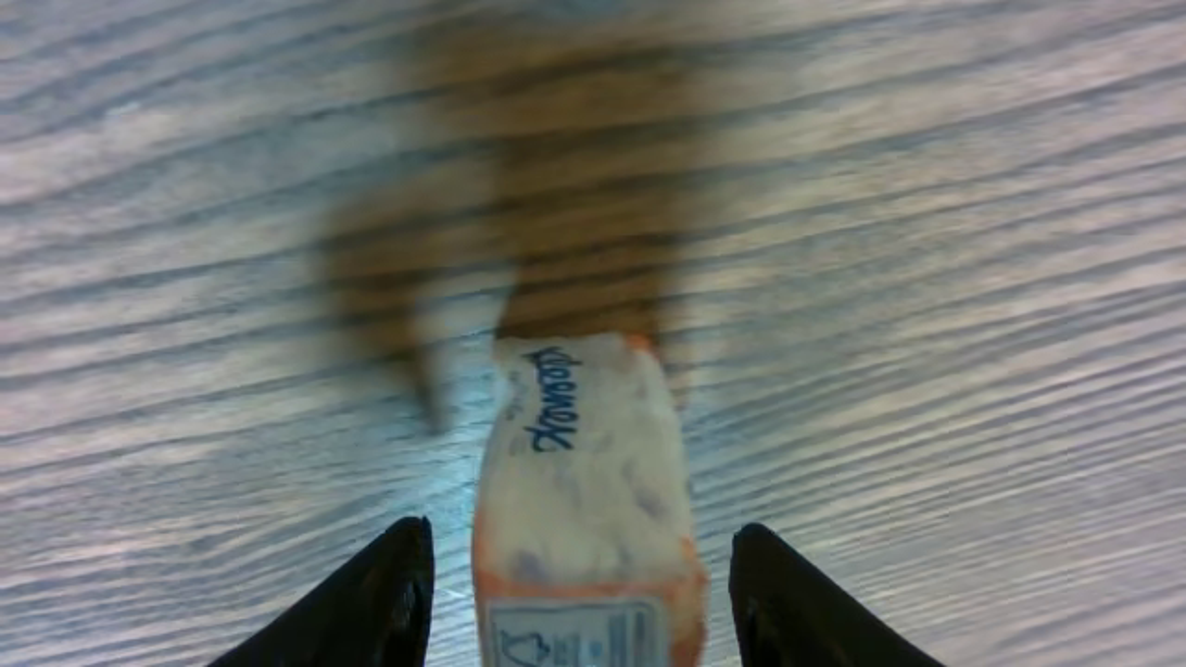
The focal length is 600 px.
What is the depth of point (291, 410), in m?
0.105
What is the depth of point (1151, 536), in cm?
14.5
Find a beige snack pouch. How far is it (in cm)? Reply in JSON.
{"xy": [590, 580], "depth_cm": 7.2}
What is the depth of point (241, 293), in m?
0.095
